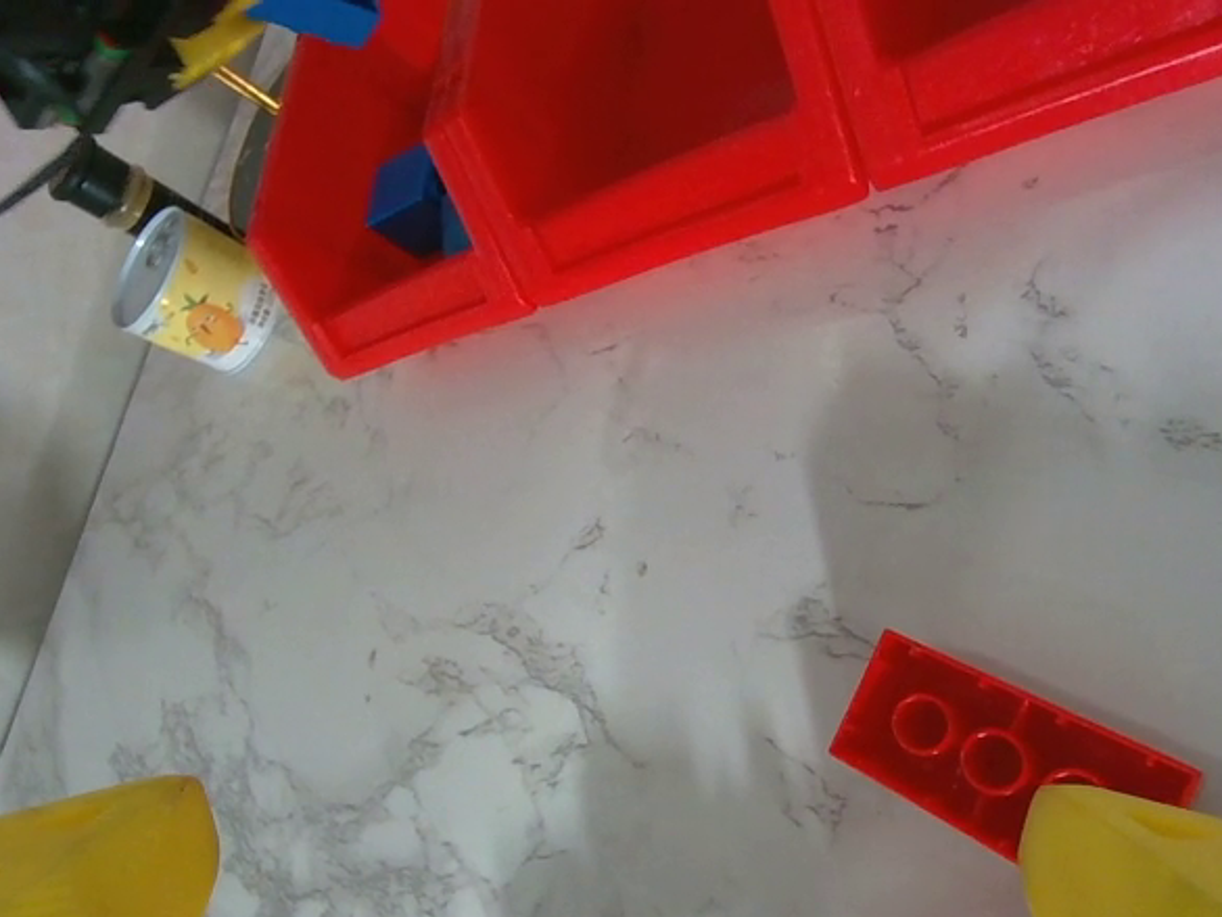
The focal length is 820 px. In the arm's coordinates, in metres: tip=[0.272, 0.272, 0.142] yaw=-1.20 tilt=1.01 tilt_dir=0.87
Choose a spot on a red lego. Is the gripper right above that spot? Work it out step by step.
Red lego: at (964, 742)
Going straight down, the gripper lands at: (962, 843)
Offset right in the image: about 0.009 m
Offset up in the image: about 0.019 m
Image right, in the arm's axes = (cos(yaw), sin(yaw)) = (cos(-1.20), sin(-1.20)) = (0.362, -0.932)
Image up, in the arm's axes = (-sin(yaw), cos(yaw)) = (0.932, 0.362)
Move = offset right * image right + offset up * image up = 0.009 * (0.362, -0.932) + 0.019 * (0.932, 0.362) = (0.021, -0.002) m
Goal = tip + move = (0.272, 0.272) + (0.021, -0.002) = (0.293, 0.270) m
Distance to move = sqrt(0.021^2 + (-0.002)^2) = 0.021 m
Lined up (within 0.02 m)? 0.021 >= 0.02, so no
